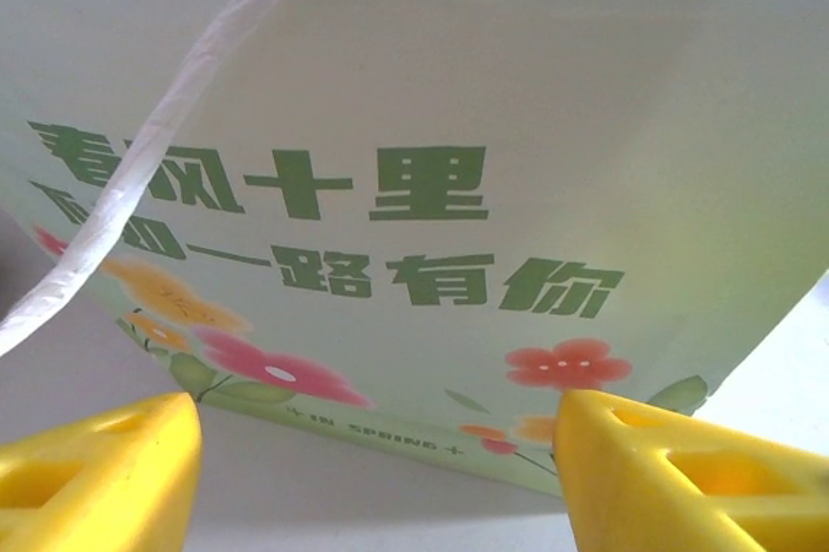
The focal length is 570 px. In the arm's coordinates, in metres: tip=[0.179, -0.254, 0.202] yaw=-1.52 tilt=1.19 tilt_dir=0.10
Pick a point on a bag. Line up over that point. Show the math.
Bag: at (481, 80)
Where the gripper would land: below the picture
Error right in the picture ≈ 0.019 m
Error up in the picture ≈ 0.024 m
Picture right, in the arm's axes = (cos(yaw), sin(yaw)) = (cos(-1.52), sin(-1.52)) = (0.051, -0.999)
Picture up, in the arm's axes = (-sin(yaw), cos(yaw)) = (0.999, 0.051)
Move = error right × picture right + error up × picture up = 0.019 × (0.051, -0.999) + 0.024 × (0.999, 0.051) = (0.025, -0.018) m
New position = tip + move = (0.179, -0.254) + (0.025, -0.018) = (0.204, -0.272) m
Distance to move = √(0.025² + (-0.018)²) = 0.031 m
Lined up before moving (within 0.02 m)? 0.031 ≥ 0.02, so no
